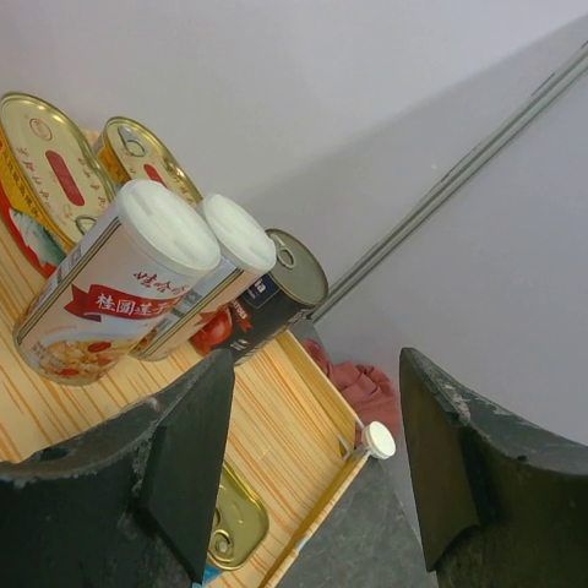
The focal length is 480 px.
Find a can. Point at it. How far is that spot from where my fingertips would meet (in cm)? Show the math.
Where the fingertips would meet: pixel (313, 355), depth ≈ 14.9 cm
Can: pixel (146, 251), depth ≈ 24.4 cm
Forward = object depth − fingertip depth = 24.4 − 14.9 = 9.5 cm
Right of the fingertips ≈ -8.7 cm
Down from the fingertips ≈ -4.0 cm
Straight-line distance = √(forward² + right² + down²) = √(9.5² + (-8.7)² + (-4.0)²) = 13.5 cm
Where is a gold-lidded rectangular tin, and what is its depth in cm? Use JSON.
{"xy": [126, 147], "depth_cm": 42.4}
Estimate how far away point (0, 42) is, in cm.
46.1
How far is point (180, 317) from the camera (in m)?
0.331
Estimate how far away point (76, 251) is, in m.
0.263
